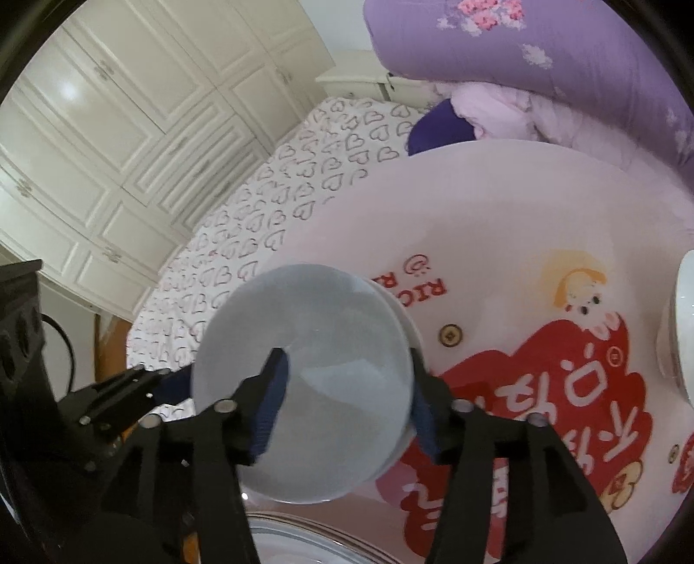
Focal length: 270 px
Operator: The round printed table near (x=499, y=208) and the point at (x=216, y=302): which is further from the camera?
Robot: I think the point at (x=216, y=302).
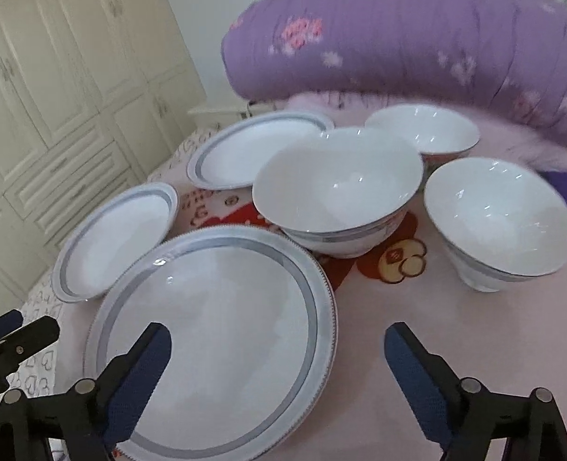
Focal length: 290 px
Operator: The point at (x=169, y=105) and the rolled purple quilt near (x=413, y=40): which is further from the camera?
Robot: I think the point at (x=169, y=105).
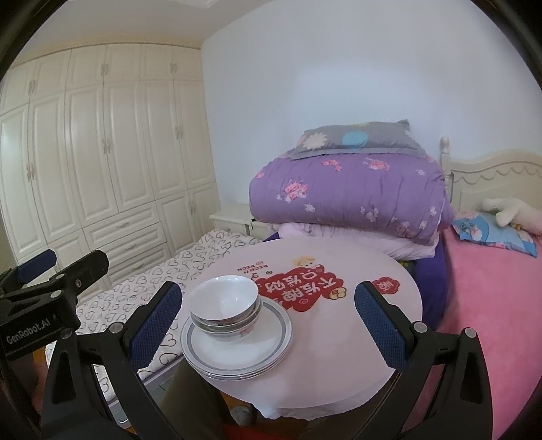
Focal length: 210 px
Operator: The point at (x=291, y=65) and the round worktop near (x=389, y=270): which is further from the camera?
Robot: I think the point at (x=291, y=65).
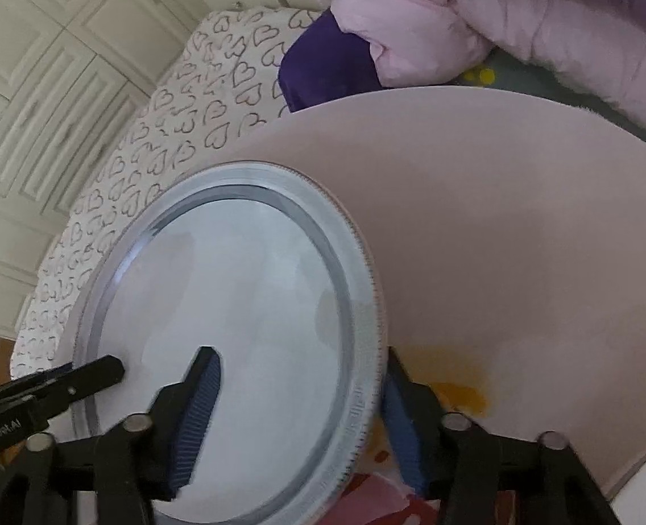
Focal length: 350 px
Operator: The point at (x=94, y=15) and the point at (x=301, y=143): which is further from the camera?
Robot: I think the point at (x=94, y=15).
